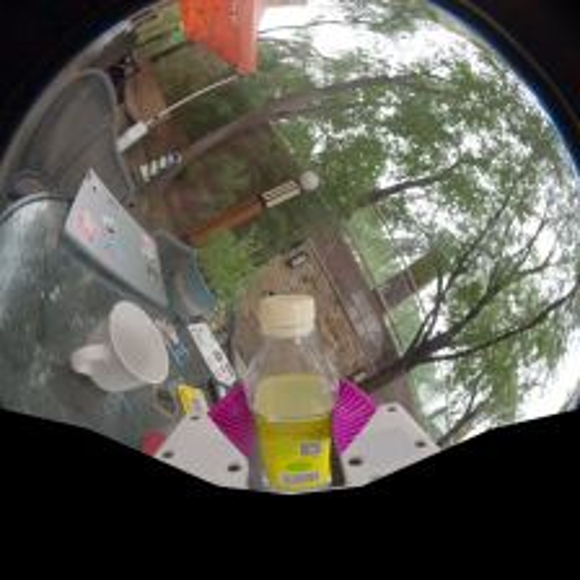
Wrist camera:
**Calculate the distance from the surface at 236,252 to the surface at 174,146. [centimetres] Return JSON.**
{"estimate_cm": 332}

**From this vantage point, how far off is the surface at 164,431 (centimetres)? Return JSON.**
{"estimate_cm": 24}

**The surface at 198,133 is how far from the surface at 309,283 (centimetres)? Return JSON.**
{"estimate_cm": 285}

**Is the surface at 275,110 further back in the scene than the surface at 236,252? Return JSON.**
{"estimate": true}

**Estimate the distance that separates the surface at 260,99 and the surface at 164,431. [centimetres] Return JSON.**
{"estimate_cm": 367}

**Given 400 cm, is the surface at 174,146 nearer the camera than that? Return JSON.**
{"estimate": true}

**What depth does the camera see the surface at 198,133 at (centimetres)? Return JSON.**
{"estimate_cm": 255}

